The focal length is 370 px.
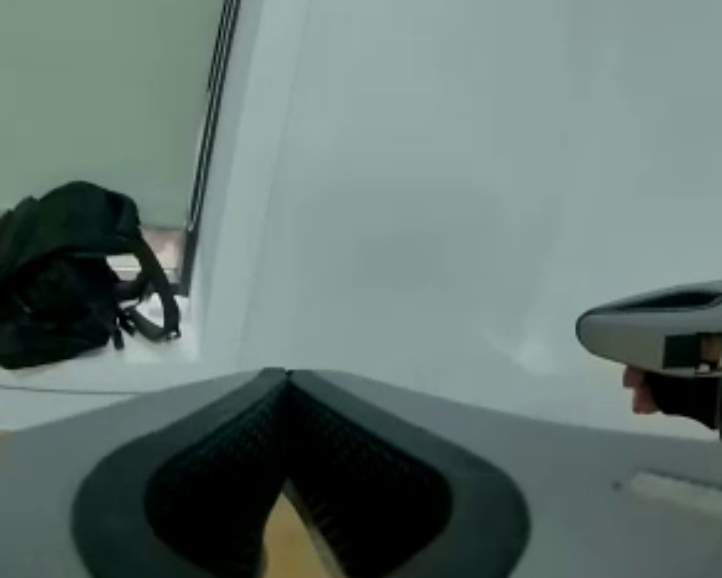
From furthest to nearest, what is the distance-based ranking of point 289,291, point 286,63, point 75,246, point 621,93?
point 621,93, point 289,291, point 286,63, point 75,246

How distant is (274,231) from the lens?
2.534 ft

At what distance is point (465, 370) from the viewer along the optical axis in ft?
4.687

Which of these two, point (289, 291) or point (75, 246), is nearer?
point (75, 246)

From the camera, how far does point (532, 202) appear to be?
1.213 m

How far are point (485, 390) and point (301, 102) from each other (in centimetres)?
130.9

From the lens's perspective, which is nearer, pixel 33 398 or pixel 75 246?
pixel 75 246

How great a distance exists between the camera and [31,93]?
0.528 m

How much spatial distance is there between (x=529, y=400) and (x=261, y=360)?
92.5cm

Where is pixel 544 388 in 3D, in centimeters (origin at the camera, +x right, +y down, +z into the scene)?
(61.1, 34.4, 126.7)

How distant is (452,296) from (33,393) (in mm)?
1145

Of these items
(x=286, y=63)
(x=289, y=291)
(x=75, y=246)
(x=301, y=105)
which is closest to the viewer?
(x=75, y=246)

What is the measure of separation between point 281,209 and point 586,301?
38.43 inches

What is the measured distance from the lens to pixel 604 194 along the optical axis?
42.19 inches

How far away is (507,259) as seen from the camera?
1260 mm

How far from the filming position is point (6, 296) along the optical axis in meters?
0.496

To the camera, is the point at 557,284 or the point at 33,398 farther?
the point at 557,284

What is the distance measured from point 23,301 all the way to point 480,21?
121.2cm

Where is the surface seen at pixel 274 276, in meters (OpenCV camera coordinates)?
(-0.190, -0.024, 0.823)

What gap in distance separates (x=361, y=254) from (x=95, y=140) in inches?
27.08

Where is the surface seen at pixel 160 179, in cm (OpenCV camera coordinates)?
(-47.8, -24.9, 78.3)

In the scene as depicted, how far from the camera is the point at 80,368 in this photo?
2.228ft

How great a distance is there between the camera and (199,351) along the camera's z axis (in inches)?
32.70
